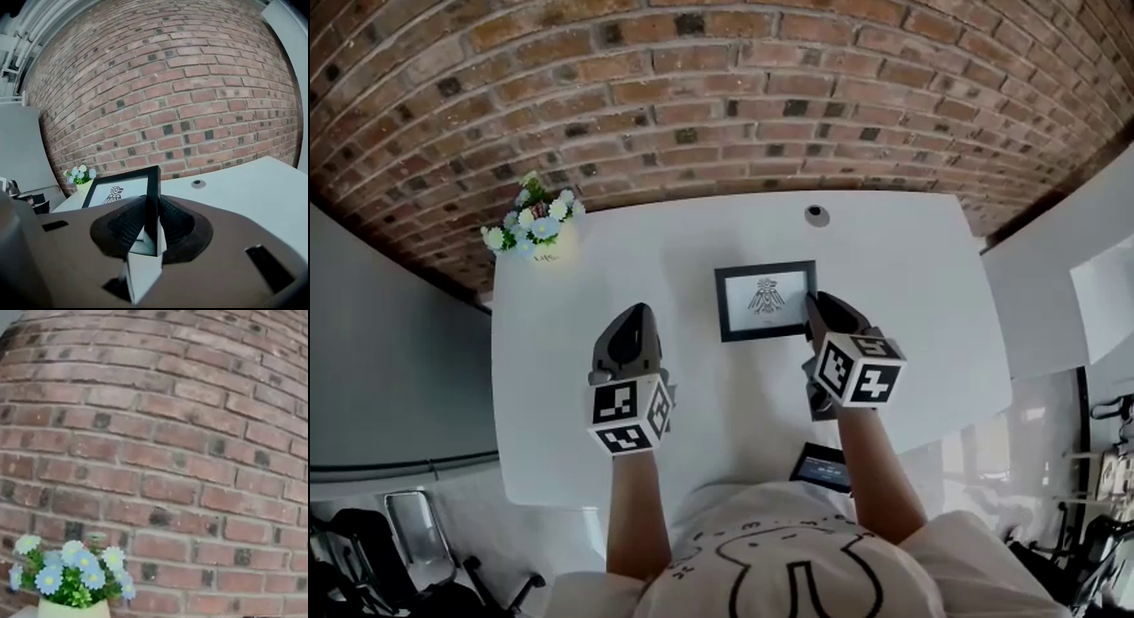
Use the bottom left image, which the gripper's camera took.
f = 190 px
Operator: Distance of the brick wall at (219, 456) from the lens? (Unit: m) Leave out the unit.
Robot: 0.403
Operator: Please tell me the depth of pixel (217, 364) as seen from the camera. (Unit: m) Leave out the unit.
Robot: 0.468
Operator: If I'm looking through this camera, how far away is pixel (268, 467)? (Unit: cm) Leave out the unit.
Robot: 38.4
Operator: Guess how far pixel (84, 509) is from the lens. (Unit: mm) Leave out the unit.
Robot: 411
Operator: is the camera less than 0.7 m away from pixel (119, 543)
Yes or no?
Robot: Yes
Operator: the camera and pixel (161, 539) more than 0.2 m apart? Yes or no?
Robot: Yes
